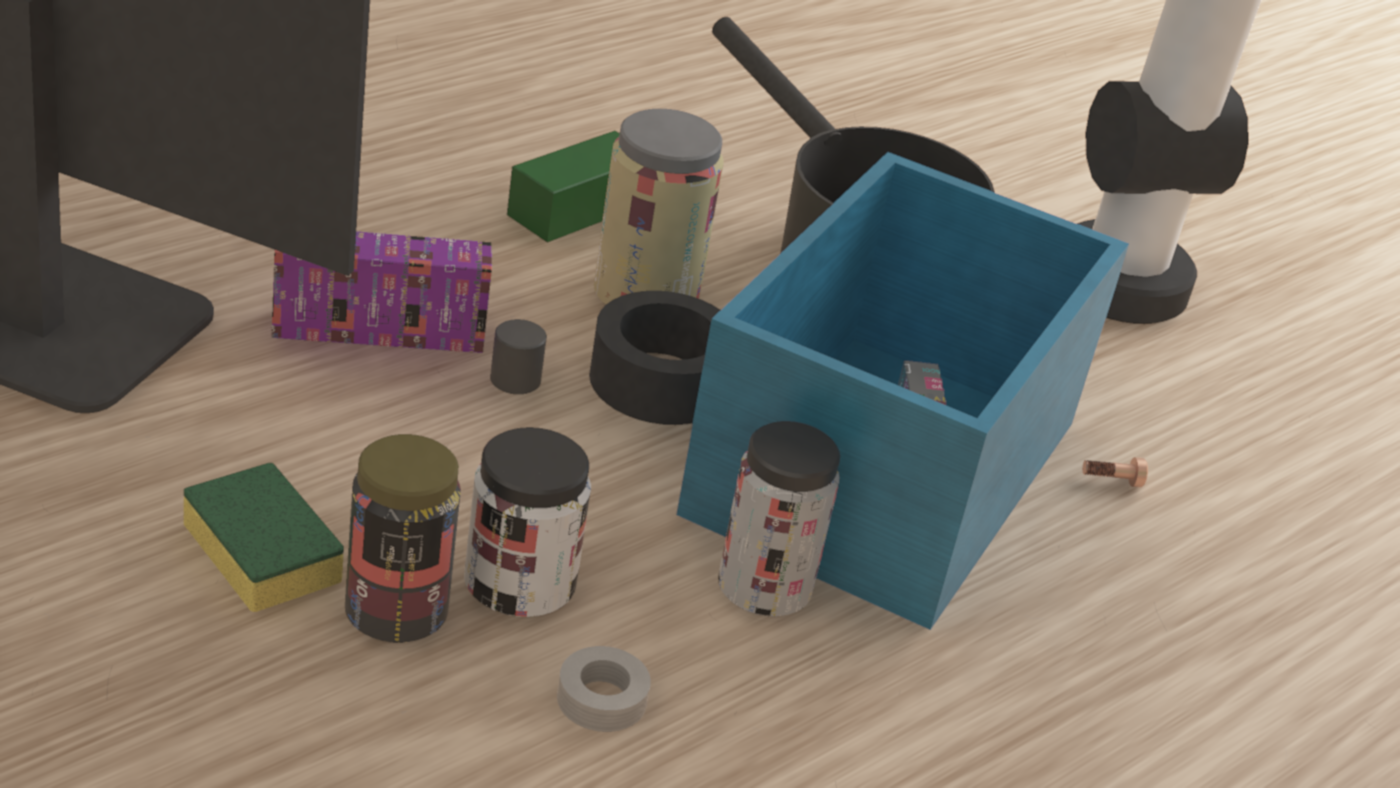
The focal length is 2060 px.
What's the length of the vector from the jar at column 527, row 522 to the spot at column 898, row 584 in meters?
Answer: 0.27m
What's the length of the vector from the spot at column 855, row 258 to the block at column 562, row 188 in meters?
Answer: 0.28m
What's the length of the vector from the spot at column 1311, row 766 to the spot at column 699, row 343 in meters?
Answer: 0.56m
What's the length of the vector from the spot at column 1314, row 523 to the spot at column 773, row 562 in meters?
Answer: 0.48m
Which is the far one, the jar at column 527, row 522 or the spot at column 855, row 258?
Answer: the spot at column 855, row 258
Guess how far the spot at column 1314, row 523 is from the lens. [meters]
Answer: 1.58m
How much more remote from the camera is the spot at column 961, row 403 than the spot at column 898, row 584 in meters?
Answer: 0.23m
